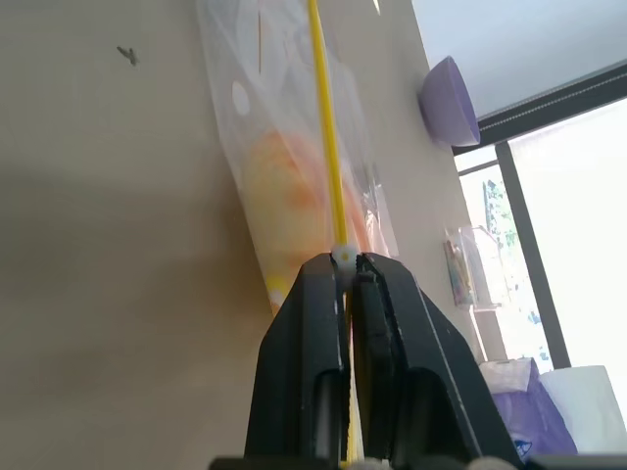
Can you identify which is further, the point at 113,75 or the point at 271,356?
the point at 113,75

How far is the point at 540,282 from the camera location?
79.2cm

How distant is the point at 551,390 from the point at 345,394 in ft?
1.398

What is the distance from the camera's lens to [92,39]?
14.0 cm

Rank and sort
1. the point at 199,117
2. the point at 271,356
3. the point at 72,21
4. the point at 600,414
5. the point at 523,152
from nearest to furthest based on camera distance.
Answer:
1. the point at 271,356
2. the point at 72,21
3. the point at 199,117
4. the point at 600,414
5. the point at 523,152

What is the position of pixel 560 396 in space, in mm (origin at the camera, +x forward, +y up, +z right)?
(386, -159, 255)

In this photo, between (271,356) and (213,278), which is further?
(213,278)

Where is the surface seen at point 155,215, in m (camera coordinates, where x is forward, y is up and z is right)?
(0.144, 0.008, -0.057)

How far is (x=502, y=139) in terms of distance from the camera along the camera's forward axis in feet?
2.791

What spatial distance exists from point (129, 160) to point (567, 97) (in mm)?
951

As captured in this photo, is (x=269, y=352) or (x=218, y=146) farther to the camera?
(x=218, y=146)

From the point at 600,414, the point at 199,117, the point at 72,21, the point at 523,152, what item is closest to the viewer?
the point at 72,21

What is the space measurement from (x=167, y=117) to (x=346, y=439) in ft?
0.469

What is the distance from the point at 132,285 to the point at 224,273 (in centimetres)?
4.1

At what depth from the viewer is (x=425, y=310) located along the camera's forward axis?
70 millimetres

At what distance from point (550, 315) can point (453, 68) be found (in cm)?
53.3

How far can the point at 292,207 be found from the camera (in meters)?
0.151

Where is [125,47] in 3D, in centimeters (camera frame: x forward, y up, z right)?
(15.1, 7.6, -7.2)

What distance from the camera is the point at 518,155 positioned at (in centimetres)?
83.8

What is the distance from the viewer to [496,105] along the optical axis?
0.840 meters

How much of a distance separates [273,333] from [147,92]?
129mm

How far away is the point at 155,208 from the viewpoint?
145mm

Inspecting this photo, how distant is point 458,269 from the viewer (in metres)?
0.465
